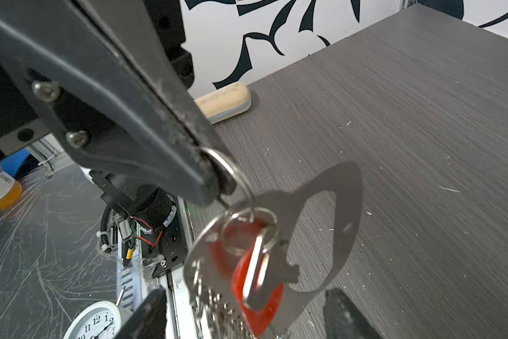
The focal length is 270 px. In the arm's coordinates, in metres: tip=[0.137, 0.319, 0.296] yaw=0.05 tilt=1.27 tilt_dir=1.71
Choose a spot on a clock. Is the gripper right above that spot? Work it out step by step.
Clock: at (96, 324)
Spot straight below the gripper: below the picture
Gap right in the picture ≈ -0.263 m
Gap up in the picture ≈ 0.068 m
Picture right, in the arm's axes = (cos(yaw), sin(yaw)) = (cos(0.05), sin(0.05)) = (0.999, 0.050)
Picture up, in the arm's axes = (-sin(yaw), cos(yaw)) = (-0.050, 0.999)
Move = gap right · picture right + gap up · picture up = -0.263 · (0.999, 0.050) + 0.068 · (-0.050, 0.999) = (-0.266, 0.055) m
Goal = tip + move = (0.137, 0.319) + (-0.266, 0.055) = (-0.129, 0.374) m
Distance to move = √((-0.266)² + 0.055²) = 0.272 m
Lined up (within 0.02 m)? 0.272 ≥ 0.02, so no
